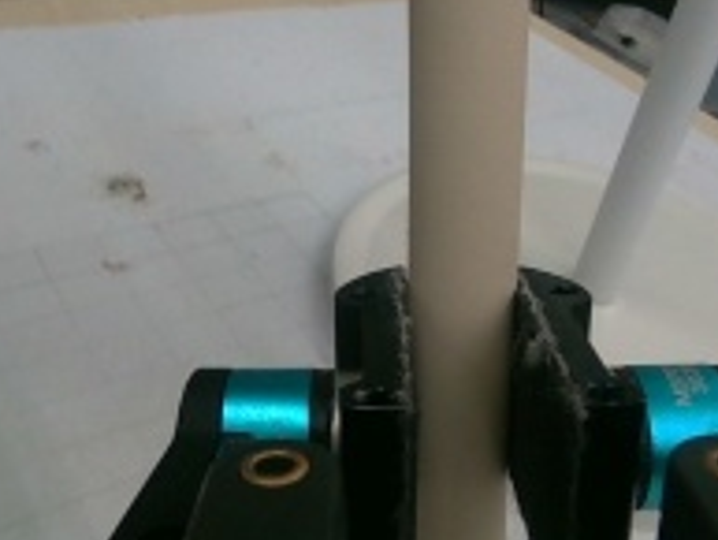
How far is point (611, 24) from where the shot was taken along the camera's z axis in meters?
2.702

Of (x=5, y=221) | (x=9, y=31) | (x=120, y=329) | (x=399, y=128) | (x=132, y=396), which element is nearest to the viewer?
(x=132, y=396)

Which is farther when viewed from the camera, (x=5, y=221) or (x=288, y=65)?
(x=288, y=65)

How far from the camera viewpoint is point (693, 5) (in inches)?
9.95

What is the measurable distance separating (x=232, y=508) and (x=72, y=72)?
0.423 meters

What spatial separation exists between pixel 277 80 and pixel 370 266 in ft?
0.627

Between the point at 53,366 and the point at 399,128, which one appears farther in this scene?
the point at 399,128

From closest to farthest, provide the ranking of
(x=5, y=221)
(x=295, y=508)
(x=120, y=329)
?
(x=295, y=508), (x=120, y=329), (x=5, y=221)

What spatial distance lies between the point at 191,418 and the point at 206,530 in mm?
24

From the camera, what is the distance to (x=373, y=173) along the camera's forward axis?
15.65 inches

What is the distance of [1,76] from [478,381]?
15.83 inches

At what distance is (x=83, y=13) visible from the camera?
50.8 cm

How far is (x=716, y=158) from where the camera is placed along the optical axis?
0.468 meters

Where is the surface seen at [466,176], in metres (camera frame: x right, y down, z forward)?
(0.012, -0.010, 0.090)

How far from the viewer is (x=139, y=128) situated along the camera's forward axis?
1.317 feet

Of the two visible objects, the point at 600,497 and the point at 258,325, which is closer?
the point at 600,497

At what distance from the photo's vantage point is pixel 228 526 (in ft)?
0.196

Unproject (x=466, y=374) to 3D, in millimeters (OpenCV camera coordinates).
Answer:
(13, 13, 97)

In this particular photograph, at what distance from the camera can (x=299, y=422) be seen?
82 millimetres

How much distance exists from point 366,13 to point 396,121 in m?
0.165

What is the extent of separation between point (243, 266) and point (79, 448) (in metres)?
0.106

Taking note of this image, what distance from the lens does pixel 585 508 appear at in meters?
0.077

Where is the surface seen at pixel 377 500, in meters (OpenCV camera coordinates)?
(0.002, 0.023, 0.079)
